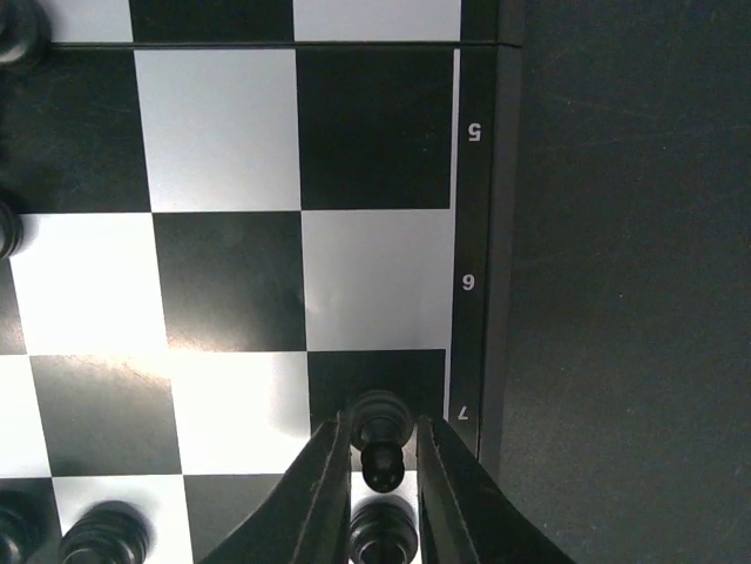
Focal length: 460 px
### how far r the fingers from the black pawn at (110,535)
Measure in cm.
about 7.1 cm

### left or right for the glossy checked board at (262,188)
left

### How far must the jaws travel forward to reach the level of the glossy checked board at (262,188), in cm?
about 2.3 cm

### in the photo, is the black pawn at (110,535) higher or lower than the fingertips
lower

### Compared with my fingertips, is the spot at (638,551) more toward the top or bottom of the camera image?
bottom

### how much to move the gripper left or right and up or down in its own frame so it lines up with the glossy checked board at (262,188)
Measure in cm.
2.6 cm to the left, 4.8 cm up

